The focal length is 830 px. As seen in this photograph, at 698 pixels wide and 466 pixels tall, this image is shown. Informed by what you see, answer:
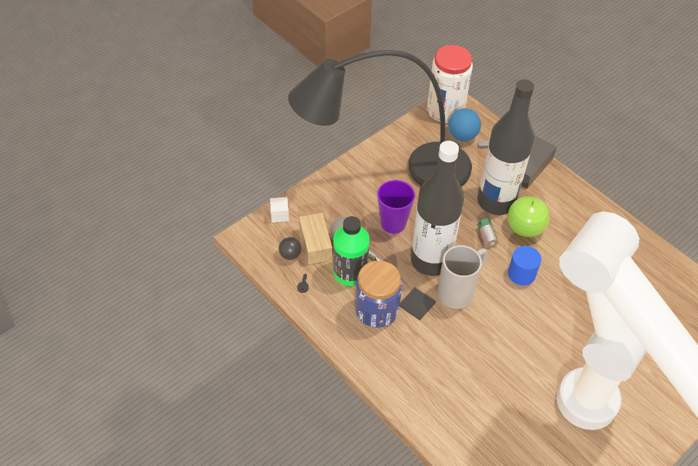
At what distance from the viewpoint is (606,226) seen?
109.1 cm

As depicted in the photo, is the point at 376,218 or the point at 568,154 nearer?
the point at 376,218

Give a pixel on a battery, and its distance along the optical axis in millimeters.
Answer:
(488, 233), 1546 millimeters

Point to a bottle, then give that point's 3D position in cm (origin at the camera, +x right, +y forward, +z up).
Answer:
[507,153], at (28.0, 146.7, 13.9)

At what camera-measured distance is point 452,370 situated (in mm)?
1402

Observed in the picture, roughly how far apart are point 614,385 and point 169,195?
1894 millimetres

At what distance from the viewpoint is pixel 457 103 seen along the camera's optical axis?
1702 millimetres

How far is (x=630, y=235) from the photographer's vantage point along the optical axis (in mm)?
1093

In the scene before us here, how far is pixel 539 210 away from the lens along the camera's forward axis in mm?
1526

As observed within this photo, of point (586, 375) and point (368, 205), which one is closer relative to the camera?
point (586, 375)

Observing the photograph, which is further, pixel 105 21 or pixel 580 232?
pixel 105 21

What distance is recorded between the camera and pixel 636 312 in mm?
1077

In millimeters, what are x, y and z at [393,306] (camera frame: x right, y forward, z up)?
(76, 1405, -123)

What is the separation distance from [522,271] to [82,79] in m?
2.235

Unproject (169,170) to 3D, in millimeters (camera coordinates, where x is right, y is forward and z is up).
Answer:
(-625, 2890, 216)

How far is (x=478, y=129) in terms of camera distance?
1681 millimetres

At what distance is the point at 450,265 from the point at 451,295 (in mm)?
57

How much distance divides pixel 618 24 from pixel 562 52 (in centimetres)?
30.9

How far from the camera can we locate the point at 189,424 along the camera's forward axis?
2.329 metres
